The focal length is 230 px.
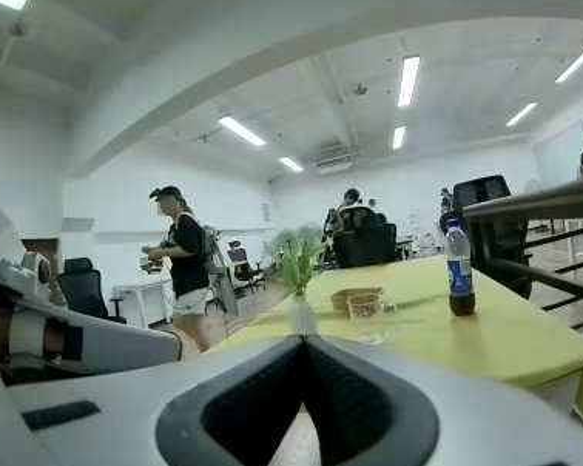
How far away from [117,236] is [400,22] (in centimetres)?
405.6

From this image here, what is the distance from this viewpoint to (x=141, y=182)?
11.286ft

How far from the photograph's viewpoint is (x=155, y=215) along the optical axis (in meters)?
3.648

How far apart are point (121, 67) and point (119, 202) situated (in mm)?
2021

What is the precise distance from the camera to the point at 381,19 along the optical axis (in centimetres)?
98.7

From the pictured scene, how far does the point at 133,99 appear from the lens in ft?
5.425

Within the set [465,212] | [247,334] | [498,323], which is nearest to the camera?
[498,323]

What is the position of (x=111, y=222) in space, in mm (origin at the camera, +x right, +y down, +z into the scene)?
(-2643, -120, 2962)

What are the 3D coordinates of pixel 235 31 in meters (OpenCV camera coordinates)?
(-0.403, -1.368, 1.255)

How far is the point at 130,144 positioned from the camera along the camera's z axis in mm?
1963

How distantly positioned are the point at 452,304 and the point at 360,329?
0.245m

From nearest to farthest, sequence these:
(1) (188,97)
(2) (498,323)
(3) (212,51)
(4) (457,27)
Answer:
(2) (498,323) < (3) (212,51) < (1) (188,97) < (4) (457,27)

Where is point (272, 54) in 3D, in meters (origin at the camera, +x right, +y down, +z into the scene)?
(-0.134, -1.128, 1.245)

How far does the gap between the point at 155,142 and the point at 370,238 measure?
4062 mm

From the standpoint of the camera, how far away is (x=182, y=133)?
3.950m

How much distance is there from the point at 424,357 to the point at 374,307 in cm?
13.7

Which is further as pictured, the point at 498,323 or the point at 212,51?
the point at 212,51

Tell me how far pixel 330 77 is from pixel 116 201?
3.809 meters

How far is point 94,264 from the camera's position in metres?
2.620

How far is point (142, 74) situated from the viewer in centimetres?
160.4

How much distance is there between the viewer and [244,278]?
5.190 meters

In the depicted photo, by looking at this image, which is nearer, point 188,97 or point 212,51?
point 212,51
